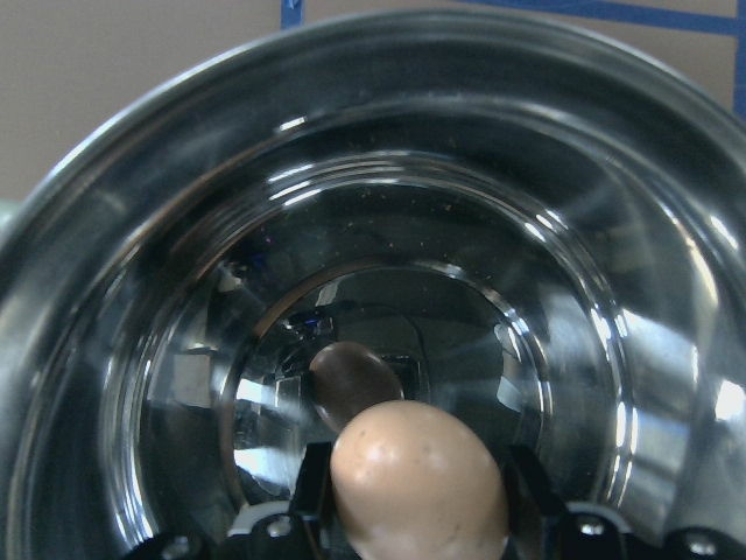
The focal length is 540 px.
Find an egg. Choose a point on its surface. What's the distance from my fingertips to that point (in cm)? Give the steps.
Where the fingertips would meet: at (417, 475), depth ≈ 16.0 cm
Egg: at (415, 478), depth ≈ 13.0 cm
Forward = object depth − fingertip depth = 13.0 − 16.0 = -3.0 cm
Right of the fingertips ≈ -0.3 cm
Down from the fingertips ≈ -1.0 cm
Total distance = √(forward² + right² + down²) = √((-3.0)² + (-0.3)² + (-1.0)²) = 3.2 cm
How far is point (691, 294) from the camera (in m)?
0.174
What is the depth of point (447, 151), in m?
0.179
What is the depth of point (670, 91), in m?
0.135
